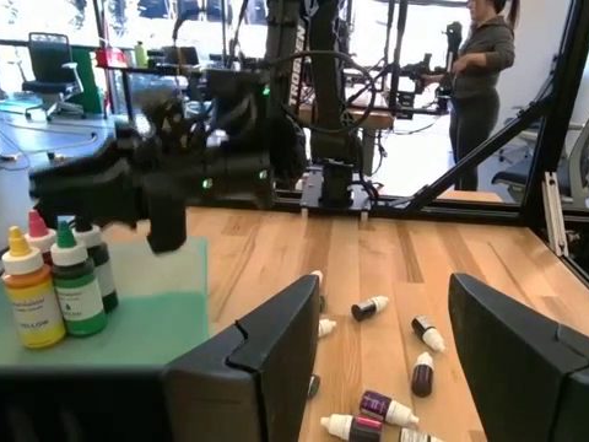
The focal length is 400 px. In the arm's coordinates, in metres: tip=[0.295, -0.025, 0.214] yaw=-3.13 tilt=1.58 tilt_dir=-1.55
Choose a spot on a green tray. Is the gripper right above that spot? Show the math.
Green tray: at (158, 324)
Where the gripper would land: below the image
Error right in the image: about -0.199 m
Error up in the image: about 0.260 m
Image right, in the arm's axes = (cos(yaw), sin(yaw)) = (cos(-3.13), sin(-3.13)) = (-1.000, -0.012)
Image up, in the arm's axes = (-sin(yaw), cos(yaw)) = (0.012, -1.000)
Move = error right * image right + error up * image up = -0.199 * (-1.000, -0.012) + 0.260 * (0.012, -1.000) = (0.202, -0.258) m
Goal = tip + move = (0.295, -0.025) + (0.202, -0.258) = (0.497, -0.283) m
Distance to move = sqrt(0.202^2 + (-0.258)^2) = 0.328 m
Lined up (within 0.02 m)? 0.328 >= 0.02, so no
